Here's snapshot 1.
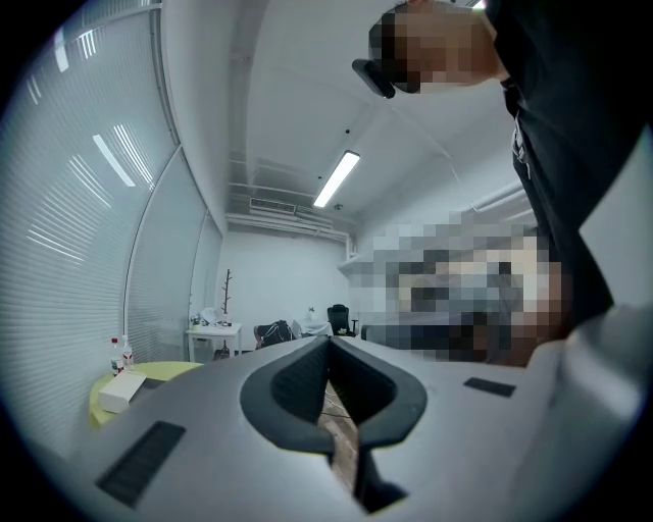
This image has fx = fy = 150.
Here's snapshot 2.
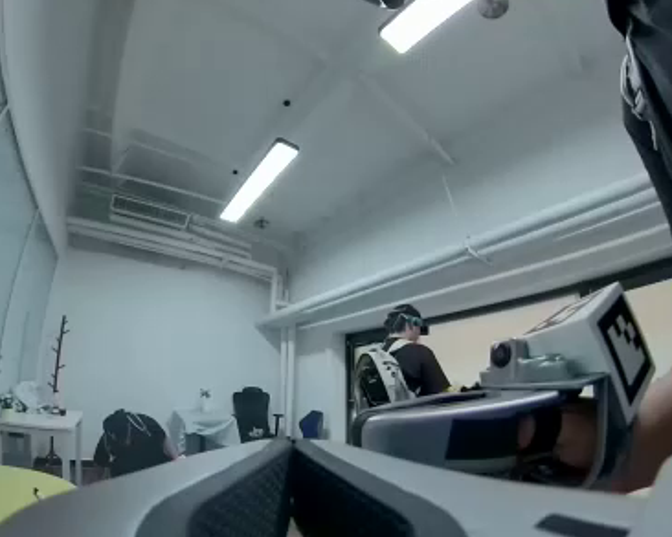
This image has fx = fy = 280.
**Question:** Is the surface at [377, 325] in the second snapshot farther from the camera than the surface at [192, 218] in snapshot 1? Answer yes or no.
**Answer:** Yes

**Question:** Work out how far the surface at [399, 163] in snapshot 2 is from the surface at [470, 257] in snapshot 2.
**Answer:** 1.57 meters

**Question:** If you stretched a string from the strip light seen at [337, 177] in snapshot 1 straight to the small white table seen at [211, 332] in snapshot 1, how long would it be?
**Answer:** 2.68 meters

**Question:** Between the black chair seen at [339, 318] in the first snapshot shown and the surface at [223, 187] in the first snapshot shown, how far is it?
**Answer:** 3.76 meters

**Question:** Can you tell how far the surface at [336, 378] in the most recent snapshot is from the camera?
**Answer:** 3.46 meters

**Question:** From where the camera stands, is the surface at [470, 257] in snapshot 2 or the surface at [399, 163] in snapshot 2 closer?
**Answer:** The surface at [470, 257] in snapshot 2

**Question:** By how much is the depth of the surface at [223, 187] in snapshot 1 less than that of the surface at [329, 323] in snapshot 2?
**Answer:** 1.20 meters

